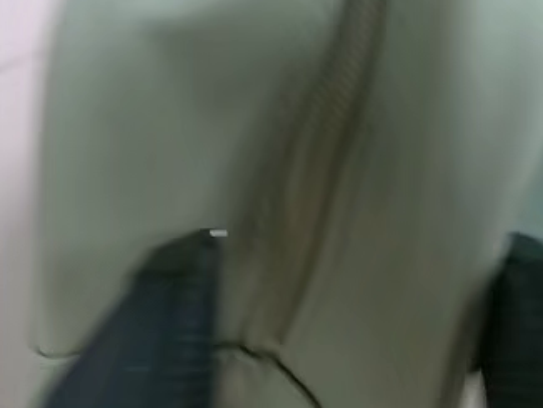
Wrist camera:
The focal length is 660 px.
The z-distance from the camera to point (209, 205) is 11.0 centimetres.
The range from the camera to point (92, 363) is 7.0 centimetres.
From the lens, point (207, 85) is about 9.9 centimetres away.
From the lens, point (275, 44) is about 9.3 centimetres away.
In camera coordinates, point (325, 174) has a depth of 9.7 centimetres.
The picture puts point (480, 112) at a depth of 7.9 centimetres.
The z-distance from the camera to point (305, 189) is 10.1 centimetres.
